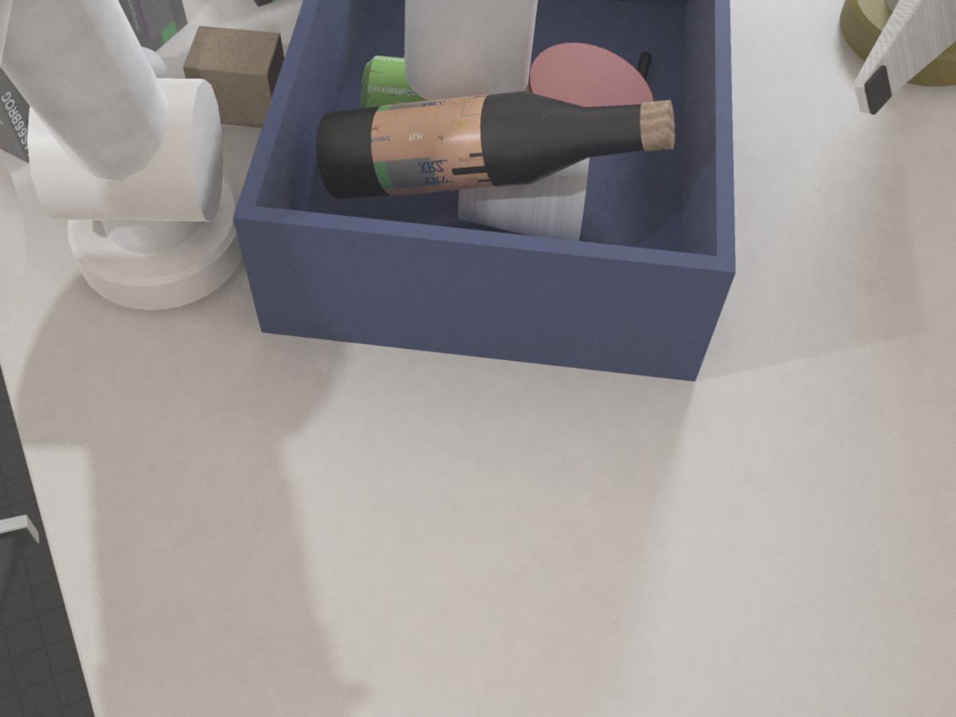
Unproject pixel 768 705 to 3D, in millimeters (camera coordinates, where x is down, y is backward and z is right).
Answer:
(197, -604, 165)

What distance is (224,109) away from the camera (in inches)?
32.70

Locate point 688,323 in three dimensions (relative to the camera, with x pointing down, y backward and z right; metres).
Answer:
(-0.022, -0.670, 0.133)

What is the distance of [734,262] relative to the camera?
0.627 m

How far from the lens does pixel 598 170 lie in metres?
0.825

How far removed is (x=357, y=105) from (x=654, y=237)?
264 millimetres

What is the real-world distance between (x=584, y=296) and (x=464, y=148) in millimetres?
123

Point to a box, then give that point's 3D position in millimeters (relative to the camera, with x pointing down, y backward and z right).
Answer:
(237, 71), at (-216, -798, -180)

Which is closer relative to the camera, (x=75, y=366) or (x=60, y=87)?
(x=60, y=87)

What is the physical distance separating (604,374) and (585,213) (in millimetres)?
143

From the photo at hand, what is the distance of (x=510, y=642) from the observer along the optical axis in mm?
620

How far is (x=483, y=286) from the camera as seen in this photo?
0.663 meters

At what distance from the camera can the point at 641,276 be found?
0.636 metres

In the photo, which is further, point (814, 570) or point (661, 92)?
point (661, 92)

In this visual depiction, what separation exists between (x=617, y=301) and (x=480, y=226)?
0.168 meters

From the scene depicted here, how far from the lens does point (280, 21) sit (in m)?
0.915

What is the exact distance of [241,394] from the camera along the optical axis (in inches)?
27.86

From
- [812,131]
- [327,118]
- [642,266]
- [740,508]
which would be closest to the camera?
[642,266]
